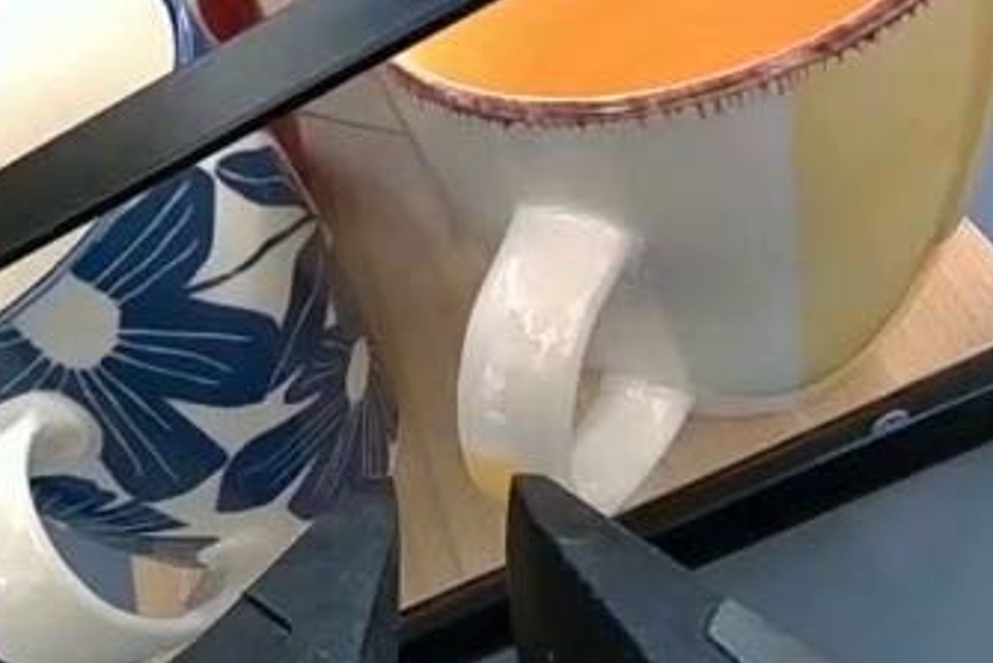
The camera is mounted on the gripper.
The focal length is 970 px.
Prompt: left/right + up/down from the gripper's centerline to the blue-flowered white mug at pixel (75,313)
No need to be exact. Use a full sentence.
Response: Centering the claw on the blue-flowered white mug at pixel (75,313) means moving it 2 inches to the left and 1 inch up.

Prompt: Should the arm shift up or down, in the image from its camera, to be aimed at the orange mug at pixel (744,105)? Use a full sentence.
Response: For the jaws to point directly at the orange mug at pixel (744,105), the camera frame direction is up.

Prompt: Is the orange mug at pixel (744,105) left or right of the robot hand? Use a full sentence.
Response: Relative to the end effector, the orange mug at pixel (744,105) falls on the right.

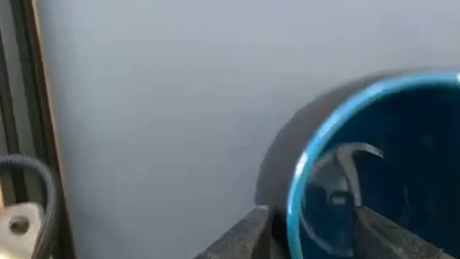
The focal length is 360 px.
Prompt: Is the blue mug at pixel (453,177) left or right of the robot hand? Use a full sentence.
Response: Relative to the end effector, the blue mug at pixel (453,177) falls on the right.

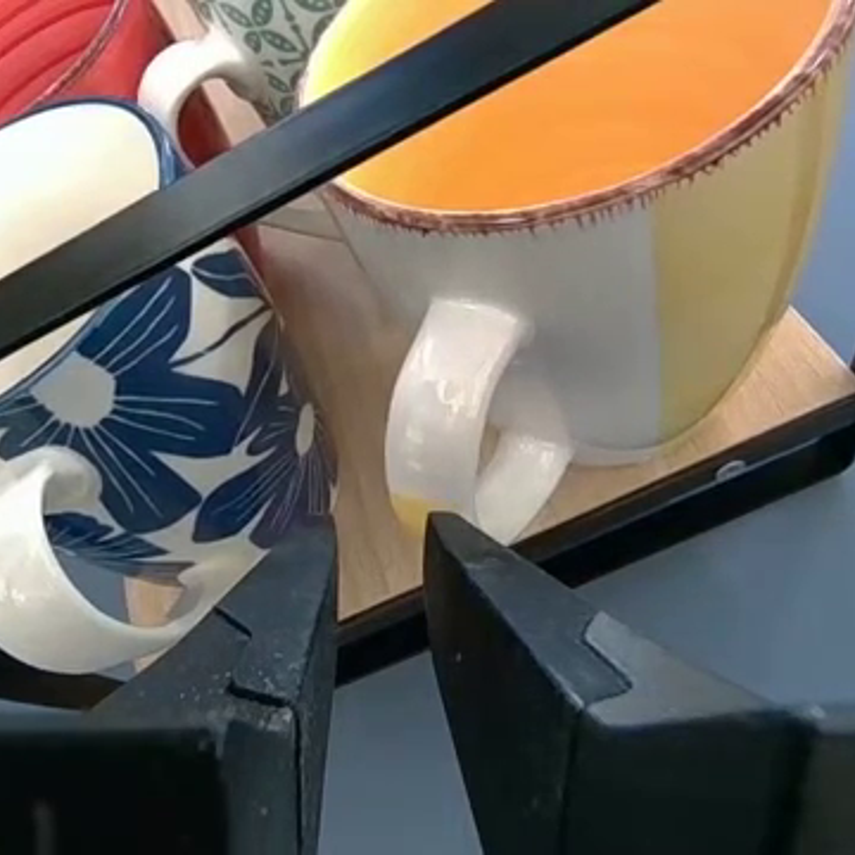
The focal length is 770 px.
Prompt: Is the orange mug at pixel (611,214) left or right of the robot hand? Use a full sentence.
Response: Relative to the end effector, the orange mug at pixel (611,214) falls on the right.

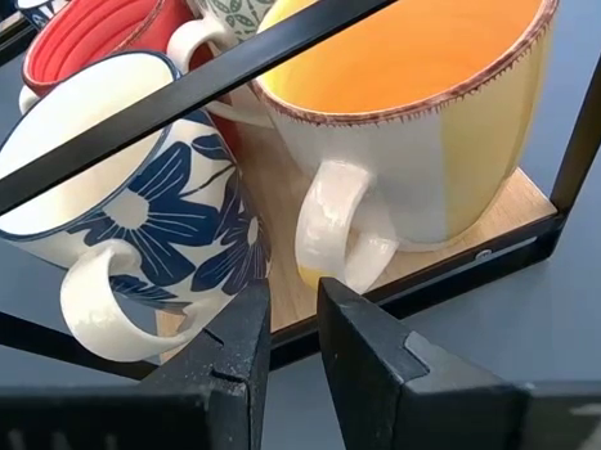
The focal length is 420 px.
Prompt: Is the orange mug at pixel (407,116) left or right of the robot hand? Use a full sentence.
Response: Relative to the end effector, the orange mug at pixel (407,116) falls on the right.

